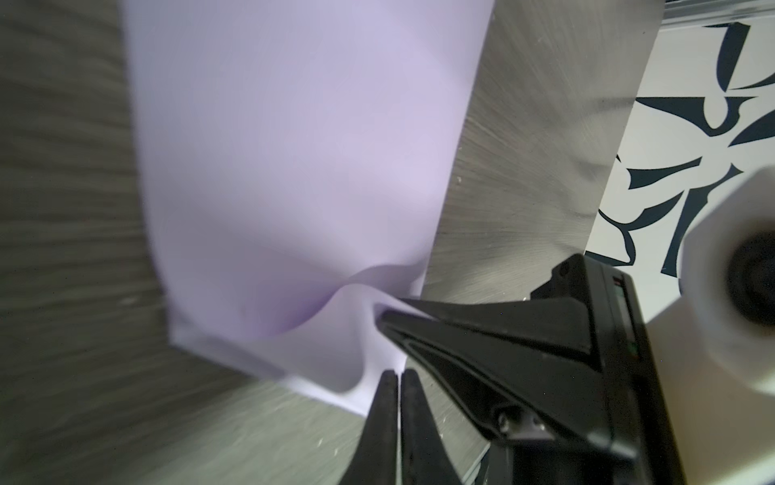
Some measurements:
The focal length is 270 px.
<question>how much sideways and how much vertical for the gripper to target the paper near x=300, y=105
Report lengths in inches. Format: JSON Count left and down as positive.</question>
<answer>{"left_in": 0.9, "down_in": -3.3}</answer>
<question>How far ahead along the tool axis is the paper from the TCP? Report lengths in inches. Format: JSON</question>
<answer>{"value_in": 0.5}</answer>
